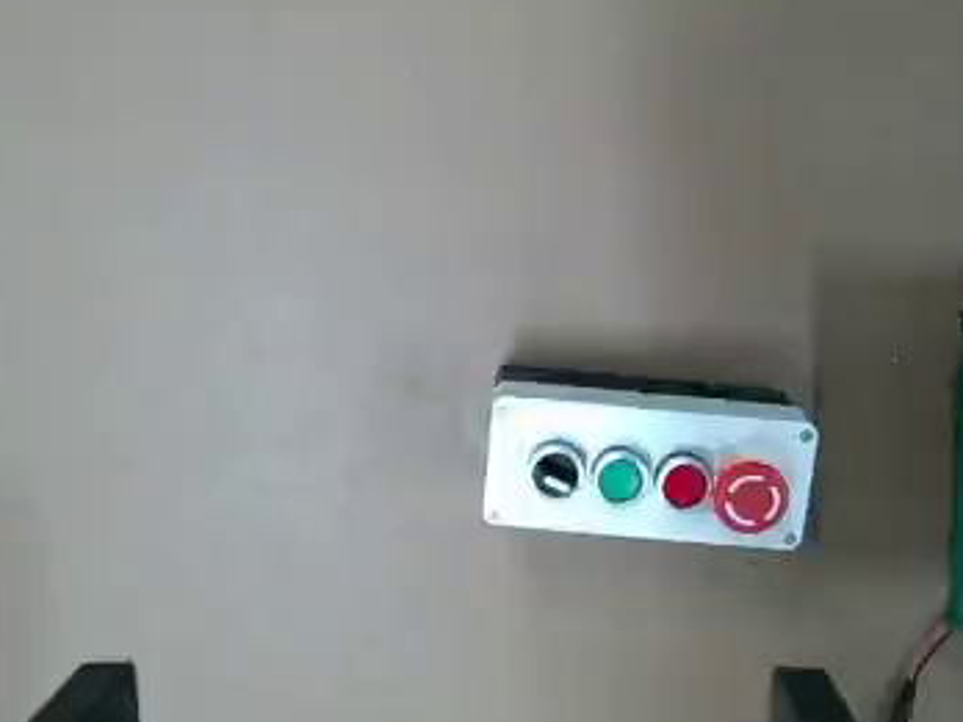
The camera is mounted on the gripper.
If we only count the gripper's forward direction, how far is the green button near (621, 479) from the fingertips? About 0.391 meters along the axis.
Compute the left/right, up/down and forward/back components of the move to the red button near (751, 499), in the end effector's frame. It's 0.120 meters right, 0.081 meters down and 0.385 meters forward.
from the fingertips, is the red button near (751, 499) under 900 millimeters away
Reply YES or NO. YES
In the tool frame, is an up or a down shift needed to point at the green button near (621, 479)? Go down.
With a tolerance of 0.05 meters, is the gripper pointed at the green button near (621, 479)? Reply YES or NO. NO
